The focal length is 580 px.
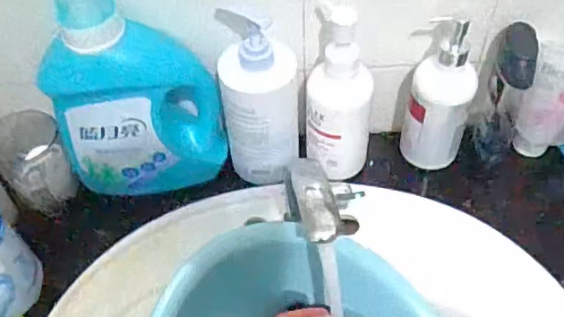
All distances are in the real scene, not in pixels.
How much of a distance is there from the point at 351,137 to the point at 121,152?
251 mm

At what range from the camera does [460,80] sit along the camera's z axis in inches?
24.32

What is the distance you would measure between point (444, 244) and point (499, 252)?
2.19 inches

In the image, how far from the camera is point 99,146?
60.9cm

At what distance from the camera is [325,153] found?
64.9 centimetres

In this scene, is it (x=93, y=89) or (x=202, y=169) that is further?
(x=202, y=169)

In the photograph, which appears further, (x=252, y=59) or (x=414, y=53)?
(x=414, y=53)

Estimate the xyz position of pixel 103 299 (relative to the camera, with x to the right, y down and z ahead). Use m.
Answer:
(-0.182, 0.144, 0.585)

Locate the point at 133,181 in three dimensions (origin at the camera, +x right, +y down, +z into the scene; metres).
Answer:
(-0.170, 0.026, 0.659)

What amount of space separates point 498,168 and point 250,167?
301 millimetres

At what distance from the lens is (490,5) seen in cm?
60.4

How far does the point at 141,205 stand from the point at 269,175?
173 millimetres

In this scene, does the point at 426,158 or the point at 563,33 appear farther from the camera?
the point at 426,158

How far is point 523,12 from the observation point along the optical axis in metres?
0.60

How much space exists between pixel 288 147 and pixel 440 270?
212 millimetres

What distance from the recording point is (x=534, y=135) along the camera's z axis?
2.282ft

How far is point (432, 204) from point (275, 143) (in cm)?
19.3

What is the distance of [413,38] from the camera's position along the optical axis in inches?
24.69

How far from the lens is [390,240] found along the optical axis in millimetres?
647

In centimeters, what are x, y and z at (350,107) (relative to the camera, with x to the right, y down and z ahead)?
(7.2, -5.4, 61.3)

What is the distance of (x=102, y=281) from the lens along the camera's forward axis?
593mm
